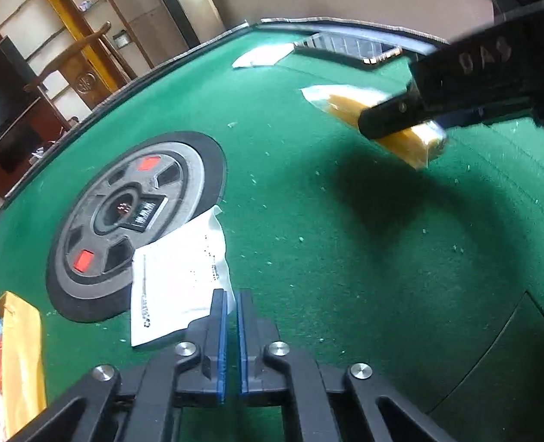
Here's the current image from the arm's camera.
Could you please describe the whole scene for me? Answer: A robot's black gripper fingers reach over a tabletop where a small white packet rests against a round device built into the surface. Another black gripper enters from the upper right, near a yellowish packet with clear or white edges. Part of a yellow-edged container shows at the lower left, and a wooden chair is visible in the background.
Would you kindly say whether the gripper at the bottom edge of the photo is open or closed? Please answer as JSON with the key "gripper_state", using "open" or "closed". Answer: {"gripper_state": "closed"}
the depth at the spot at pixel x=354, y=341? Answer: That's 11.3 centimeters.
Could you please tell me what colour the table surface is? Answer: The table surface is green.
